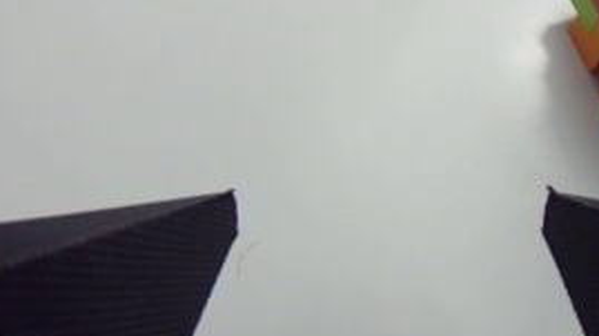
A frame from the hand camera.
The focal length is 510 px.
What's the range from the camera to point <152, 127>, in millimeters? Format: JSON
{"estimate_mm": 286}
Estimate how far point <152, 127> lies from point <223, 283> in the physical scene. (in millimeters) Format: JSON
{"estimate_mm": 98}
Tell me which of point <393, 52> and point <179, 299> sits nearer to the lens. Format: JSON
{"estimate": "point <179, 299>"}
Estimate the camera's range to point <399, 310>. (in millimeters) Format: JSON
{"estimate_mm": 241}
